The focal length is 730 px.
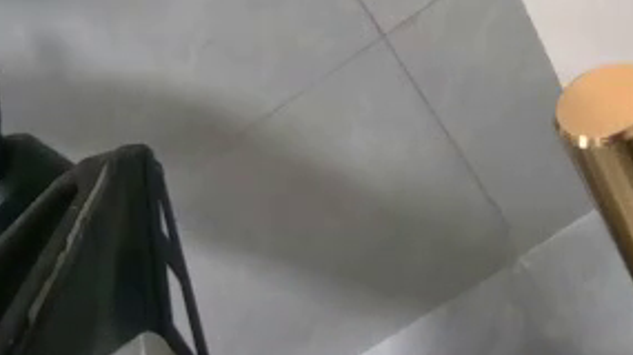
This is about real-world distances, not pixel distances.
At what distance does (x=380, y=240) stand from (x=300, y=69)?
271 mm

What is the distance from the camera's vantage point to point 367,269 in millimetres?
921

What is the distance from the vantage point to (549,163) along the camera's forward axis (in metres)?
0.838

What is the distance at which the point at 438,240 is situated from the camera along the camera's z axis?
2.962 ft

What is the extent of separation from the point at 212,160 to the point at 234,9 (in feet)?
0.570

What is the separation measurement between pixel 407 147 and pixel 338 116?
9.2 cm

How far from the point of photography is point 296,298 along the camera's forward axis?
93.4cm

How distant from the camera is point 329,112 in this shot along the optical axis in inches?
29.52

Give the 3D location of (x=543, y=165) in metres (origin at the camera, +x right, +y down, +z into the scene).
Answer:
(0.267, -0.014, 0.836)

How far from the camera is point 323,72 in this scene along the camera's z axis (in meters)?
0.719

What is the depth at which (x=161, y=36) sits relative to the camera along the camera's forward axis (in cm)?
67.4

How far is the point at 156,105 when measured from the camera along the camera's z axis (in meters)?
0.717

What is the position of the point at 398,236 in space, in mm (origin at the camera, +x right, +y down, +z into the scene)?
(103, 73, 888)

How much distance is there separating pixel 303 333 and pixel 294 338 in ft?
0.047

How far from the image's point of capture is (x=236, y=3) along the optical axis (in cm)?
66.3

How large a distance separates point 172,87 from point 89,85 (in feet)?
0.246

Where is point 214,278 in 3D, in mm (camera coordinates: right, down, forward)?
(-122, 123, 882)
